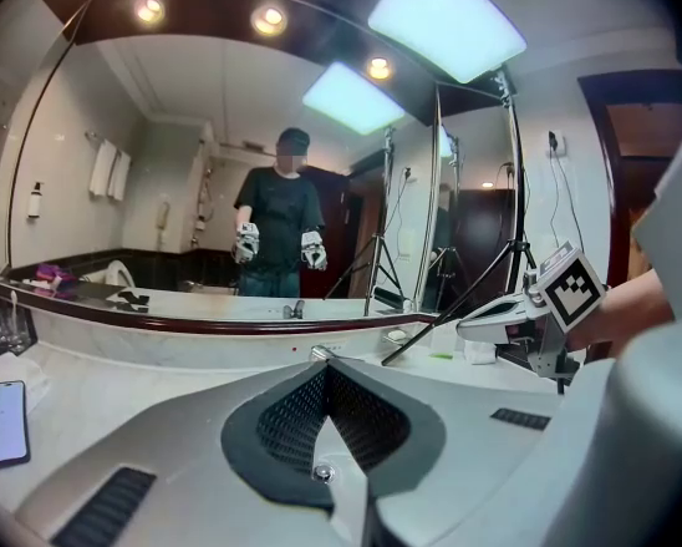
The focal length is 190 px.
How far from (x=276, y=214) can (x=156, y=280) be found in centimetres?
132.0

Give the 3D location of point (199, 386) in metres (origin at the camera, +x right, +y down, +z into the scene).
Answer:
(-0.291, 0.244, 0.301)

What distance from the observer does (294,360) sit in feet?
1.52

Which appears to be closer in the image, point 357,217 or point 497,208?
point 497,208

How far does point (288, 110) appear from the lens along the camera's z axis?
1269 millimetres

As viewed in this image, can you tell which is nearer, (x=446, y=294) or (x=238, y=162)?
(x=446, y=294)

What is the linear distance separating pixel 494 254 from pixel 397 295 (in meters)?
0.56

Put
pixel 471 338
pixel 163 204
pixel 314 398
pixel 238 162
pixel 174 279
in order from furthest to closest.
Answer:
pixel 238 162 > pixel 174 279 > pixel 163 204 > pixel 471 338 > pixel 314 398

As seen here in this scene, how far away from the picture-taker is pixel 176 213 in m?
1.22

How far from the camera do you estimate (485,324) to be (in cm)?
20.6

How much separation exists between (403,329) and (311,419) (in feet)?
1.98

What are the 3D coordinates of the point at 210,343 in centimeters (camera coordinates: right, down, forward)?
(-28.6, 15.9, 35.1)

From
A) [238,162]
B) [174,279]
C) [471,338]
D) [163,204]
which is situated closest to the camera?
[471,338]

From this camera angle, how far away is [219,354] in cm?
36.5

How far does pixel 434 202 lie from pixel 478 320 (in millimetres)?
571

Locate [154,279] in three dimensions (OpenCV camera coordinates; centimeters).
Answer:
(-159.8, 7.2, 119.4)

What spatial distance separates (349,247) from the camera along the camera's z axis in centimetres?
234.7

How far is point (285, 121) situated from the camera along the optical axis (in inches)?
55.33

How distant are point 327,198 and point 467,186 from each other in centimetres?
149.4

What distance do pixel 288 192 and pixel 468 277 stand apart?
3.488 ft

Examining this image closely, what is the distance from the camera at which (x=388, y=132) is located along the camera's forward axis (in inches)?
32.64

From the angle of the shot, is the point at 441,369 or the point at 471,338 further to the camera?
the point at 441,369

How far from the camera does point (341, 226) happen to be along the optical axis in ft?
7.20
